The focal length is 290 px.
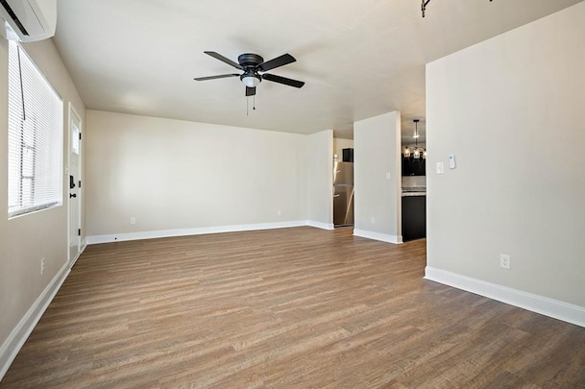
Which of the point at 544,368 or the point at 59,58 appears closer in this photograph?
the point at 544,368

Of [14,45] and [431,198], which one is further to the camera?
[431,198]

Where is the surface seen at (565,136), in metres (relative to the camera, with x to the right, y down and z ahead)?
(2.10, -0.44, 2.19)

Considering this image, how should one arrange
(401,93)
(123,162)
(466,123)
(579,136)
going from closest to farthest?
(579,136), (466,123), (401,93), (123,162)

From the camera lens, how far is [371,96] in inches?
165

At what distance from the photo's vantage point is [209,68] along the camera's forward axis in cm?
316

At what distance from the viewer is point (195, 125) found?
5940 millimetres

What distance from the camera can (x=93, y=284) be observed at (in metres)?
2.98

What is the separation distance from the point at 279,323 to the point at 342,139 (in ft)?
20.2

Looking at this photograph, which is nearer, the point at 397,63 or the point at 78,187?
the point at 397,63

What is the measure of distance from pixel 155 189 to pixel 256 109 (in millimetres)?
2563

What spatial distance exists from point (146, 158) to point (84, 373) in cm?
457

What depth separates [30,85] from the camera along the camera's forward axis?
2.18 metres

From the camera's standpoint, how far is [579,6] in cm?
209

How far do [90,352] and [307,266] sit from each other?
238 cm

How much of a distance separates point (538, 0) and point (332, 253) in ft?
11.4

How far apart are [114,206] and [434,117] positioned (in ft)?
17.6

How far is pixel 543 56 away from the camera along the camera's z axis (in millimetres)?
2295

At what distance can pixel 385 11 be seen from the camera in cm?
214

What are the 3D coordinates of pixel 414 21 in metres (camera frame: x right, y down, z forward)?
(0.98, -1.39, 2.28)

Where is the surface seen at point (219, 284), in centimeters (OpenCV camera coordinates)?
(-77, 94, 300)

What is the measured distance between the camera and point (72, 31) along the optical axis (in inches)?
94.3

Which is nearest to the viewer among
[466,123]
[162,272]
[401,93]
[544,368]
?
[544,368]
